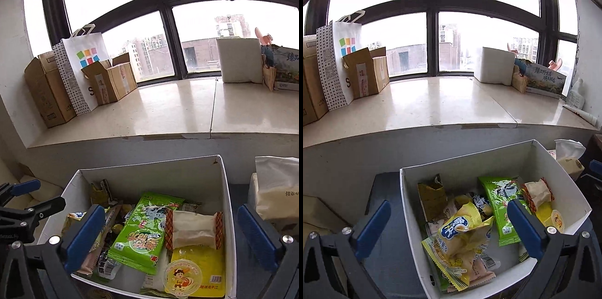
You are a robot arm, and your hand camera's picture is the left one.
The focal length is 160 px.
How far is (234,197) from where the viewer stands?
0.939 ft

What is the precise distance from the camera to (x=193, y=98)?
454 millimetres

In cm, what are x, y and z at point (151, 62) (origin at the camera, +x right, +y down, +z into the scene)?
(-0.4, -48.3, 79.0)

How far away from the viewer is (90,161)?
0.479m

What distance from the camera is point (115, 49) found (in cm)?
80.3

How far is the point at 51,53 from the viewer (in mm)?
584

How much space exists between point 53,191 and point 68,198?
589 mm

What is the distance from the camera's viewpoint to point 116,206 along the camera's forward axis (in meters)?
0.311

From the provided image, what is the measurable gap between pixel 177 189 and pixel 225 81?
47.6cm

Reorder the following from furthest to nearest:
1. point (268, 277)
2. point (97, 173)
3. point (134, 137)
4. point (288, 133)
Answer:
1. point (134, 137)
2. point (97, 173)
3. point (288, 133)
4. point (268, 277)

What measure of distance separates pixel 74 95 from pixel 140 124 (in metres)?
0.506

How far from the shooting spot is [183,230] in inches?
7.65

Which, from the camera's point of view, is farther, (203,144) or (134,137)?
(134,137)

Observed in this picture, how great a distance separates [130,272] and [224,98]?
1.544 feet

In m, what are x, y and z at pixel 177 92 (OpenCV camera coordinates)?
(0.097, -0.208, 0.552)

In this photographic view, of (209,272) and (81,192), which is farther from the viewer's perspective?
(81,192)

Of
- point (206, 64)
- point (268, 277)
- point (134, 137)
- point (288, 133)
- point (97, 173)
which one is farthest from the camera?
point (206, 64)

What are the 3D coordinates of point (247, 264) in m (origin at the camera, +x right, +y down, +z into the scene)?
(0.150, 0.183, 0.168)

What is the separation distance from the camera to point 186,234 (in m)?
0.189

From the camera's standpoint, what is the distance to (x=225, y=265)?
0.156 meters

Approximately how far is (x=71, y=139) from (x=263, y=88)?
666 millimetres

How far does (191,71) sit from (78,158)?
671mm

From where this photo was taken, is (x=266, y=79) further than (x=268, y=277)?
Yes
